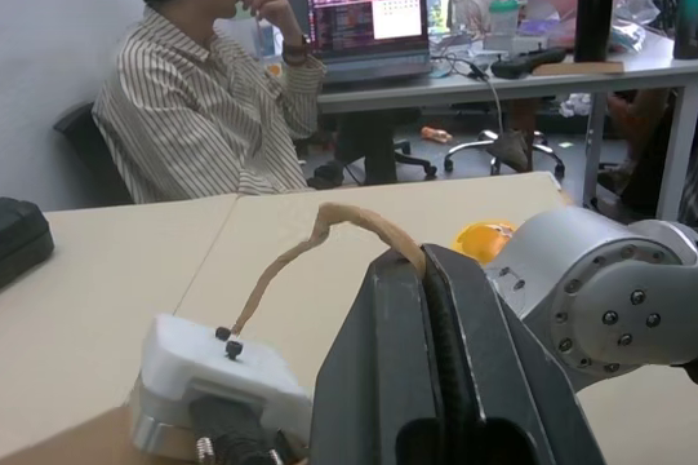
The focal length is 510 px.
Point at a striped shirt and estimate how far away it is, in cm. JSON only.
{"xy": [195, 120], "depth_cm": 86.5}
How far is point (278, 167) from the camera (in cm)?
102.7
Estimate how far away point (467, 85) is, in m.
1.130
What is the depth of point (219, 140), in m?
0.898
